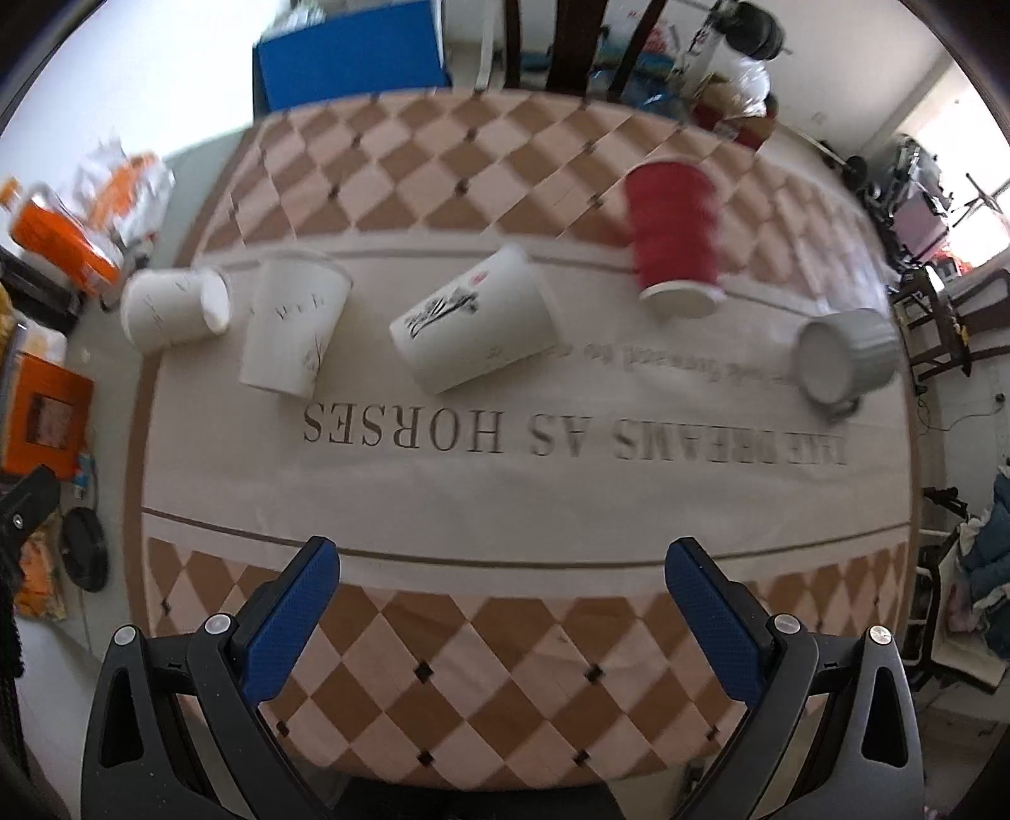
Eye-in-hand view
Query: If the column index for the white paper cup seen at <492, 317> were accidentally copied from the grey ribbed mug, would it be too large or too small, with columns numbered left to right?
Result: too large
Query: Imagine looking back at the camera from the far side of the scene. Would the red cup seen at <671, 197> be on your right or left compared to the white paper cup seen at <492, 317>?
Result: left
Query: After turning the picture upside down, would the grey ribbed mug end up nearer the bottom edge than the red cup seen at <671, 197>?
Result: no
Query: If I poke the grey ribbed mug on its left side, will it slide toward the centre of the photo?
Result: no
